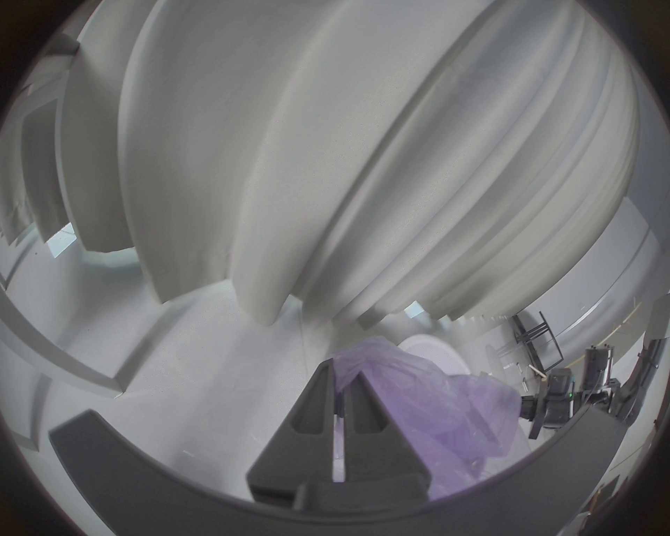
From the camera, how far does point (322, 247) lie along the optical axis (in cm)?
30.6

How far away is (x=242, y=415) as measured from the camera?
0.810 feet

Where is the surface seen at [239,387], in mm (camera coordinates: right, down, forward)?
(-178, 223, 277)

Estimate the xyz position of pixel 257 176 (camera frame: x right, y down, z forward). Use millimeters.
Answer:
(-95, -114, 197)

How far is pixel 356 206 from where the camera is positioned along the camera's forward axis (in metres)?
0.243

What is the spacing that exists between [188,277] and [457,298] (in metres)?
0.761

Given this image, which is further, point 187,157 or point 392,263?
point 392,263

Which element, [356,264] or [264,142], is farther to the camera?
[356,264]

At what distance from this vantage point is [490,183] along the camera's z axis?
6.24 inches

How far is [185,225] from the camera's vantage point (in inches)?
8.81

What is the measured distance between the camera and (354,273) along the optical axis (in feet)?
0.953

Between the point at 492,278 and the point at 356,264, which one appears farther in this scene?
the point at 492,278

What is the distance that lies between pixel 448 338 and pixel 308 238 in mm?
795

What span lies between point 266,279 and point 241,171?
6.27 inches

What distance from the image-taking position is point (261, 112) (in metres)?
0.164

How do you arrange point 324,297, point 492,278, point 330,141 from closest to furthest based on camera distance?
point 330,141
point 324,297
point 492,278

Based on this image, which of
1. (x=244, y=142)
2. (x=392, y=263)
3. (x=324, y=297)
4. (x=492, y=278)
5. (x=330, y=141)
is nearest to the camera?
(x=330, y=141)

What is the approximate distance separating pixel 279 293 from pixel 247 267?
67 mm

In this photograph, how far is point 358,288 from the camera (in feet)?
1.000

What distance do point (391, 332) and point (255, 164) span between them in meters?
0.616

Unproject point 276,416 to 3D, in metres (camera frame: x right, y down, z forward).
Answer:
(-0.110, 0.278, 0.274)

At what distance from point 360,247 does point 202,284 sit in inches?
12.49

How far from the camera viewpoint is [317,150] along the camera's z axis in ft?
0.493
